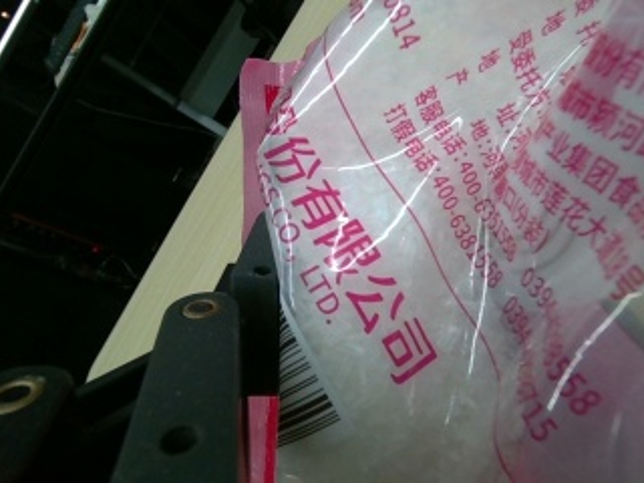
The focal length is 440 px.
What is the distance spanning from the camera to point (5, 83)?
4.002 feet

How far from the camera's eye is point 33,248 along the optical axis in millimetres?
1402

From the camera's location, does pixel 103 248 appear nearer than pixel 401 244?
No

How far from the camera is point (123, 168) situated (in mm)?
1460

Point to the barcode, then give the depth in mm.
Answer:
(308, 397), 81 mm

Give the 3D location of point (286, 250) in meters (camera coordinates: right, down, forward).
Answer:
(-0.007, 0.002, 0.087)

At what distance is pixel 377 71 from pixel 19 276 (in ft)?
5.029

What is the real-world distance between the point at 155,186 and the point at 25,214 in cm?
38.8

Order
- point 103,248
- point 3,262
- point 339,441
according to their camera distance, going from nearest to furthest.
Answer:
point 339,441 → point 3,262 → point 103,248

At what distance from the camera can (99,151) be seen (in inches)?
55.39

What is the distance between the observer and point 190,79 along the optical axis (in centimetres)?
149.0

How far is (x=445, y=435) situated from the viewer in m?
0.075

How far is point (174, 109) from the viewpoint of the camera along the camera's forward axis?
145.9 centimetres

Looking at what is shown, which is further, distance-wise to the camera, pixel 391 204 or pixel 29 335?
pixel 29 335

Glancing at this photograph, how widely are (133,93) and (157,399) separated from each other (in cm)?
152.9

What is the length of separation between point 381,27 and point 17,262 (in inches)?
60.25

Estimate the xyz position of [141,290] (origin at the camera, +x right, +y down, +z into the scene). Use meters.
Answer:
(-0.202, 0.055, 0.503)

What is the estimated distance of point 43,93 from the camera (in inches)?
49.85
